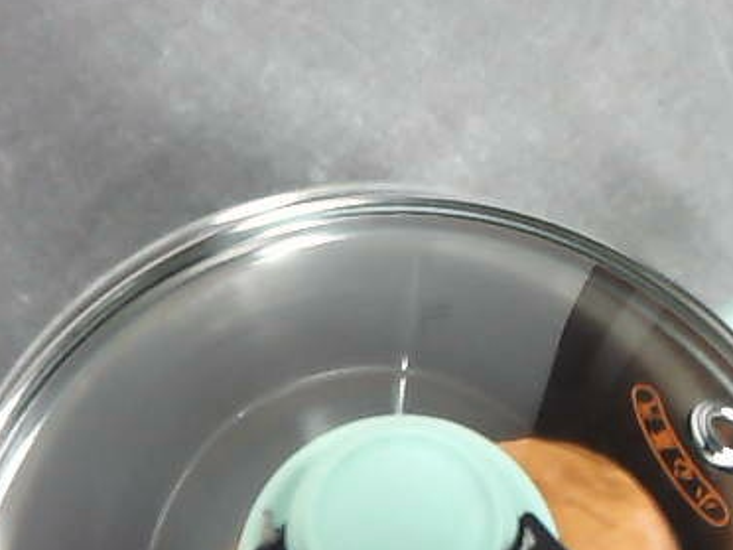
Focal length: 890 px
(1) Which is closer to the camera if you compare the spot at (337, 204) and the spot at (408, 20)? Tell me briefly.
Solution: Should be the spot at (337, 204).
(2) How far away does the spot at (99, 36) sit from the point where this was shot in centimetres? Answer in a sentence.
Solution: It's roughly 37.6 centimetres from the lens.
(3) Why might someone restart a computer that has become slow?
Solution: Restarting closes running programs and clears the memory, which often helps it run faster.
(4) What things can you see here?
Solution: A clear lid with a metal rim, a pale green knob and a small metal-ringed vent, with a dark area with orange markings and an orange-brown rounded shape seen through it, all on a grey surface.
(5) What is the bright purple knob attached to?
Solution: The knob is mint green, not purple; it's on a glass lid.
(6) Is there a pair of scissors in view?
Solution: No, there isn't.
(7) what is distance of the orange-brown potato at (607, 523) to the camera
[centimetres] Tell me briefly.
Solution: Somewhere near 16.6 centimetres.
